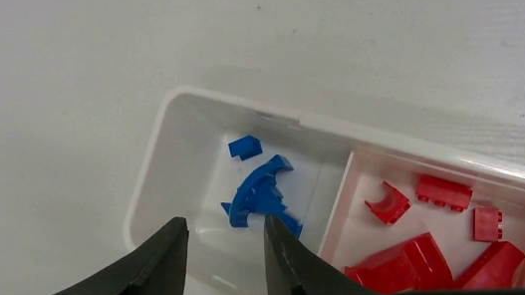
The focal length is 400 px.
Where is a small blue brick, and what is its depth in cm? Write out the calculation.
Pixel: (247, 147)
Opposite edges: (230, 154), (259, 142)
Size in the image = sqrt((259 - 230)^2 + (154 - 142)^2) = 31 px
Actual size: about 2.0 cm
Distance = focal length * actual size / size in the image = 400 * 2.0 / 31 = 25.8 cm
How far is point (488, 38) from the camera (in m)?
0.21
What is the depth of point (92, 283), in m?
0.09
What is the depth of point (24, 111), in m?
0.37
